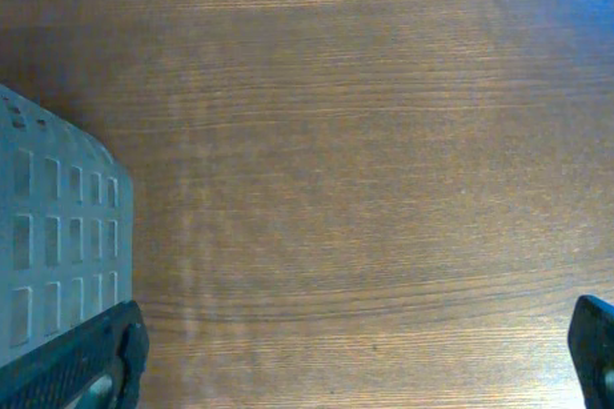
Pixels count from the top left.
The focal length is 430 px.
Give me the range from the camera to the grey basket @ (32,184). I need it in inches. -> 8.7 inches.
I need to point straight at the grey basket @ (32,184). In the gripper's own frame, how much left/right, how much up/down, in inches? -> Left: 6.7 inches, then down: 1.2 inches.
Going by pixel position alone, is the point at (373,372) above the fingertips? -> No.
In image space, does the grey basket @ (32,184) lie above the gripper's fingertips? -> Yes.
